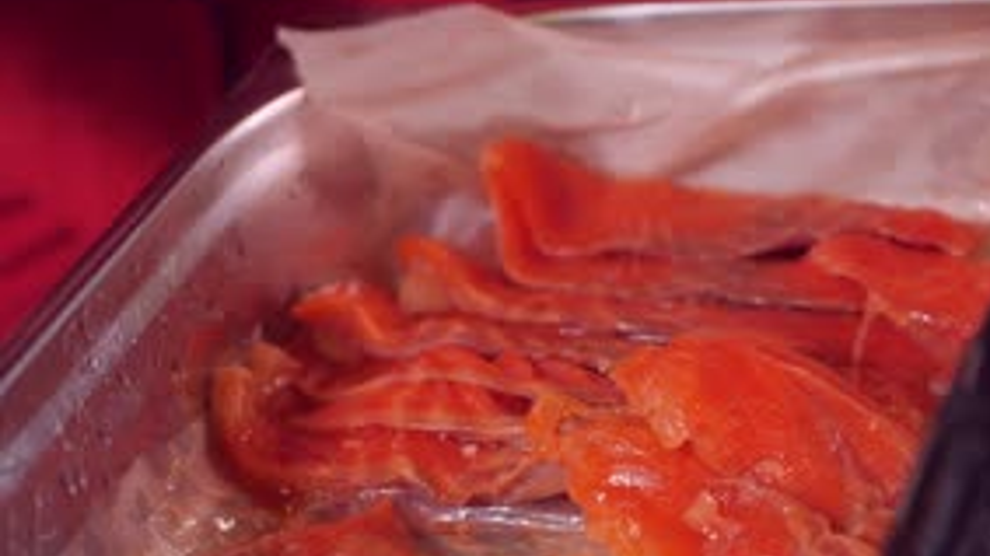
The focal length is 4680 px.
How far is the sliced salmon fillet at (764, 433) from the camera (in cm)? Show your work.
Endpoints: (619, 362), (904, 490)
Physical size ≈ 6.3 cm
Size in pixels = √((904 − 619)² + (490 − 362)²) = 312 px
Distance from the camera = focal length × physical size ÷ size in pixels = 4680 × 6.3 ÷ 312 = 94.5 cm
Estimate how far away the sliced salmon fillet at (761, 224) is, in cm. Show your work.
Endpoints: (479, 162), (972, 248)
Physical size ≈ 10.9 cm
Size in pixels = √((972 − 479)² + (248 − 162)²) = 500 px
Distance from the camera = focal length × physical size ÷ size in pixels = 4680 × 10.9 ÷ 500 = 102.0 cm
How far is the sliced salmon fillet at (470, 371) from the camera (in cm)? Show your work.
Endpoints: (323, 381), (616, 388)
Physical size ≈ 6.1 cm
Size in pixels = √((616 − 323)² + (388 − 381)²) = 293 px
Distance from the camera = focal length × physical size ÷ size in pixels = 4680 × 6.1 ÷ 293 = 97.4 cm
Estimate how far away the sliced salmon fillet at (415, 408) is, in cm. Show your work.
Endpoints: (301, 417), (525, 428)
Physical size ≈ 4.6 cm
Size in pixels = √((525 − 301)² + (428 − 417)²) = 224 px
Distance from the camera = focal length × physical size ÷ size in pixels = 4680 × 4.6 ÷ 224 = 96.1 cm
